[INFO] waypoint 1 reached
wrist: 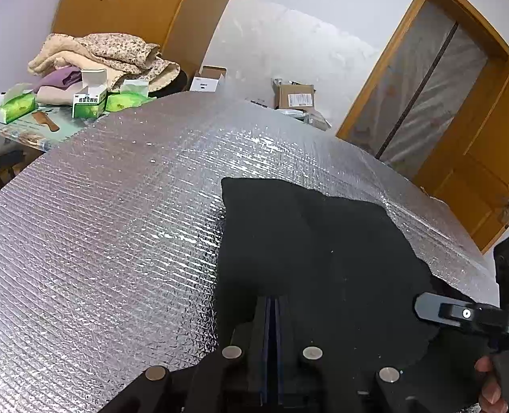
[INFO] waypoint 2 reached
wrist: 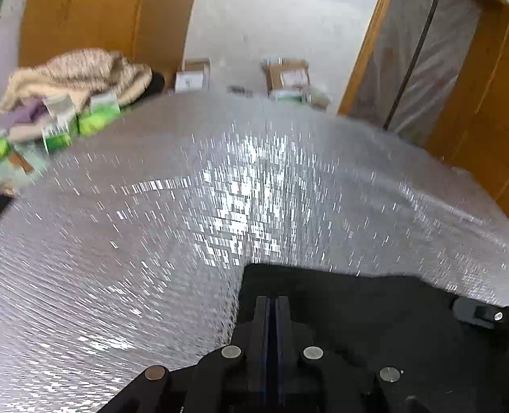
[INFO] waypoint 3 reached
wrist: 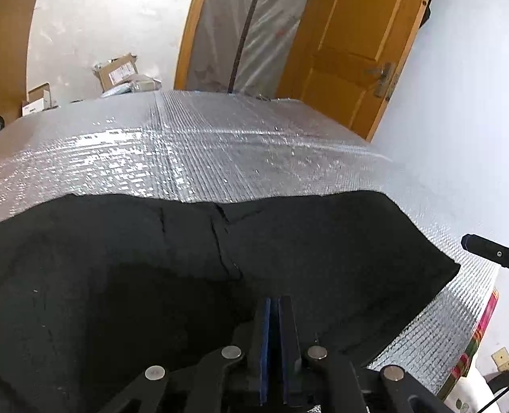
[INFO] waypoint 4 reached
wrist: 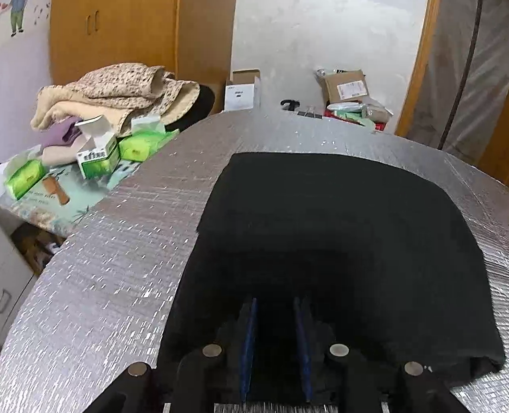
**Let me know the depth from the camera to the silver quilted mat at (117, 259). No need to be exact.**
17 cm

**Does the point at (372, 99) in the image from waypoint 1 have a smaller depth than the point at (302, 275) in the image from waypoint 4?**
No

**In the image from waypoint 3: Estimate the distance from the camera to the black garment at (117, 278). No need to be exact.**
11 cm

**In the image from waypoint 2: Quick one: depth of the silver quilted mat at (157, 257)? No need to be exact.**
15 cm

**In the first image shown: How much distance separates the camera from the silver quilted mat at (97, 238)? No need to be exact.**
15 cm

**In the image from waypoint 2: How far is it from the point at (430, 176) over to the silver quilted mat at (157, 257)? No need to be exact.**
49 cm

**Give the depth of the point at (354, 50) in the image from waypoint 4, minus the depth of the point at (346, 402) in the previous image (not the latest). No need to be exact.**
94 cm

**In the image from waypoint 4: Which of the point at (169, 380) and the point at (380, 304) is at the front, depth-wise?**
The point at (169, 380)

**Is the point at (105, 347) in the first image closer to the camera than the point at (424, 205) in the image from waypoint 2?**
Yes

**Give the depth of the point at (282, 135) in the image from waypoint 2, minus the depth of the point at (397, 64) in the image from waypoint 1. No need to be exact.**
-97 cm

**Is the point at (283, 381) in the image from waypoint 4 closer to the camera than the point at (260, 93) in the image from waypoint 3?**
Yes

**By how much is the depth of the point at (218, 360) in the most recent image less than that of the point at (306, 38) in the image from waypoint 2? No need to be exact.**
102 cm

